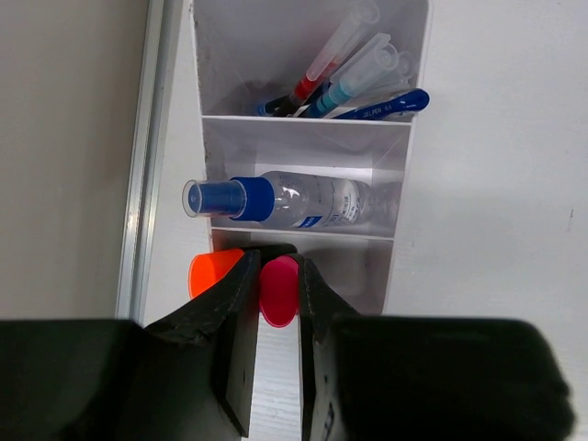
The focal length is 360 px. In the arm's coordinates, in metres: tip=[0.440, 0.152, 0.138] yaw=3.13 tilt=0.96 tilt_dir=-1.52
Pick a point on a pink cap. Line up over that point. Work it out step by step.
Pink cap: pixel (278, 279)
Spot straight below the gripper: (279, 264)
Error right in the picture ≈ 0.001 m
Error up in the picture ≈ -0.005 m
Picture right, in the arm's axes = (cos(yaw), sin(yaw)) = (cos(3.13), sin(3.13)) = (-1.000, 0.012)
Picture up, in the arm's axes = (-sin(yaw), cos(yaw)) = (-0.012, -1.000)
Move = error right · picture right + error up · picture up = 0.001 · (-1.000, 0.012) + (-0.005) · (-0.012, -1.000) = (-0.001, 0.005) m
Goal = tip + move = (0.440, 0.152) + (-0.001, 0.005) = (0.439, 0.157) m
Distance to move = √((-0.001)² + 0.005²) = 0.005 m
Lined up already (within 0.02 m)? 0.005 < 0.02, so yes
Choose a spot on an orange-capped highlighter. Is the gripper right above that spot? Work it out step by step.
Orange-capped highlighter: pixel (211, 266)
Spot straight below the gripper: (279, 264)
Error right in the picture ≈ -0.034 m
Error up in the picture ≈ -0.002 m
Picture right, in the arm's axes = (cos(yaw), sin(yaw)) = (cos(3.13), sin(3.13)) = (-1.000, 0.012)
Picture up, in the arm's axes = (-sin(yaw), cos(yaw)) = (-0.012, -1.000)
Move = error right · picture right + error up · picture up = -0.034 · (-1.000, 0.012) + (-0.002) · (-0.012, -1.000) = (0.034, 0.002) m
Goal = tip + move = (0.440, 0.152) + (0.034, 0.002) = (0.474, 0.154) m
Distance to move = √(0.034² + 0.002²) = 0.034 m
Lined up (within 0.02 m)? 0.034 ≥ 0.02, so no
